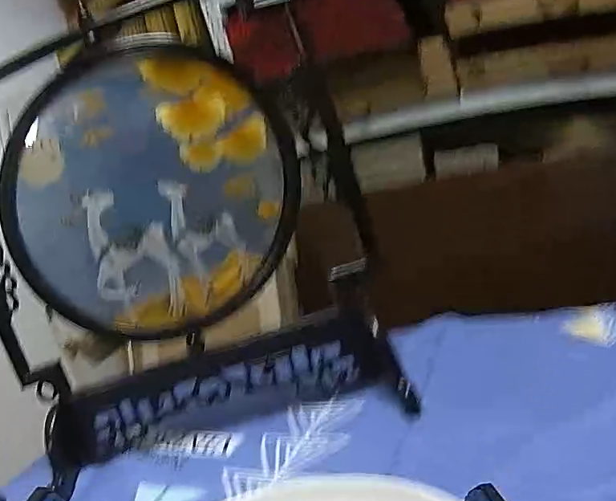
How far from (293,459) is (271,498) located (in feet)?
0.337

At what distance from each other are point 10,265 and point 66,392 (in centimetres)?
14.9

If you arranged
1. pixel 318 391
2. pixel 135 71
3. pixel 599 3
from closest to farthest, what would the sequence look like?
pixel 135 71, pixel 318 391, pixel 599 3

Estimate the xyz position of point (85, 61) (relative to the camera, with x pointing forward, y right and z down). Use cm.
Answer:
(43.1, -21.1, -19.7)

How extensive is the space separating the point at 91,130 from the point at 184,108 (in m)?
0.093

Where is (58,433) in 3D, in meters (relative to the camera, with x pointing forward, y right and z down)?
(0.440, -0.259, 0.181)

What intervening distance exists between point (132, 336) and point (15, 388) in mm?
1038

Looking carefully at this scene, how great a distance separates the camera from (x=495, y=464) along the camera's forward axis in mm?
322

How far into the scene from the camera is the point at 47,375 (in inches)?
18.01

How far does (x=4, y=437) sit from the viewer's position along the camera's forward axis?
1.131 meters

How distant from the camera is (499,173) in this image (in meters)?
1.033

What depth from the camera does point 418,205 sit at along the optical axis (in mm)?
1128

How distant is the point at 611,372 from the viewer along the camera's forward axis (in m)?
0.387

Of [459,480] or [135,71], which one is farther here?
[135,71]

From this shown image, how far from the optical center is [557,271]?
1008 mm

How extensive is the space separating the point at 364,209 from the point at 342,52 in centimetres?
69.2

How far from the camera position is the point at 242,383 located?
0.490 meters

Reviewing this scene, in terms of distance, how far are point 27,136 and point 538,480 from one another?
1.769 ft

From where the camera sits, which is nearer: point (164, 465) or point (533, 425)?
point (533, 425)

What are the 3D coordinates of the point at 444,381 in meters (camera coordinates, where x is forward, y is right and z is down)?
(0.470, 0.139, 0.127)

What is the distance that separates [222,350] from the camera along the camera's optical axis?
1.572 ft

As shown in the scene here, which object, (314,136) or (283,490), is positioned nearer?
(283,490)

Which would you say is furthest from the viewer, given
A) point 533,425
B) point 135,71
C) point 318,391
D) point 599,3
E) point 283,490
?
point 599,3
